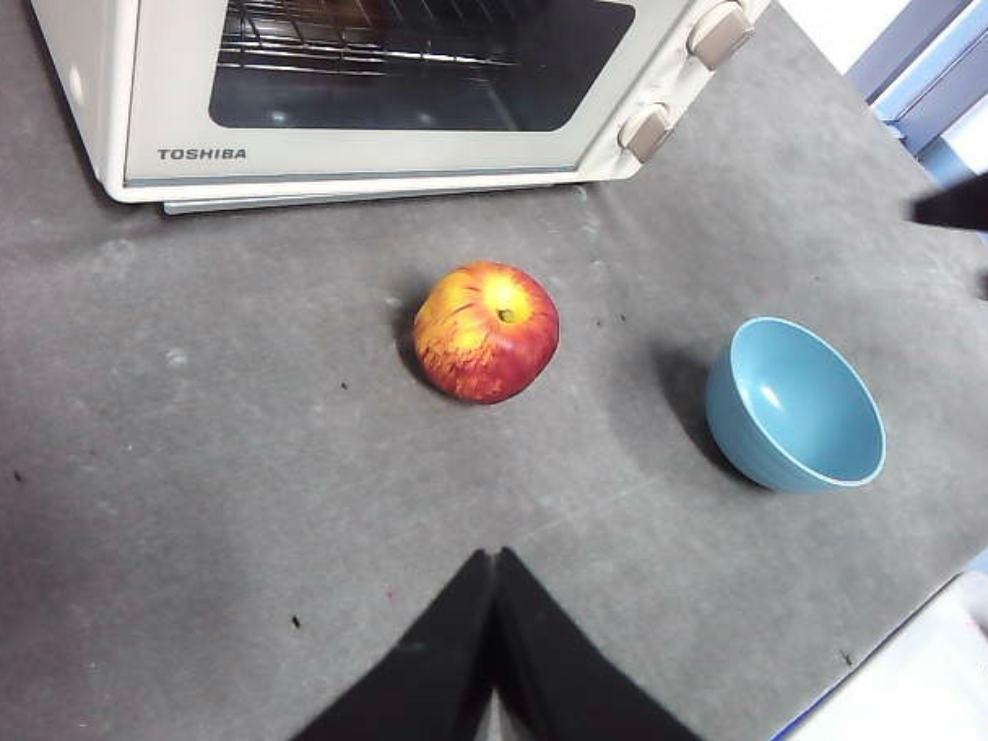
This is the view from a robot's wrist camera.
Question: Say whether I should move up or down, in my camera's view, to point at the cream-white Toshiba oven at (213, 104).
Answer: up

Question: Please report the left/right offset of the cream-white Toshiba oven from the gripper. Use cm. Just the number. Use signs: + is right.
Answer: -12.7

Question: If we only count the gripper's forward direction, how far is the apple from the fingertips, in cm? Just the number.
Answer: 25.6

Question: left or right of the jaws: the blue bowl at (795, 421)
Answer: right

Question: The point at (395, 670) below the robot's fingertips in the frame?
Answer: yes

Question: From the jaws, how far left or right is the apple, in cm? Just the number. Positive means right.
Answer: -0.4

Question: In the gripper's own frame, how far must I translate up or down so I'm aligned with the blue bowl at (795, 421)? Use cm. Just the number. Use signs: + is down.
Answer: 13.0

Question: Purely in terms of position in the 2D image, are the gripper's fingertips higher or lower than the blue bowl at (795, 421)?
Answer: lower

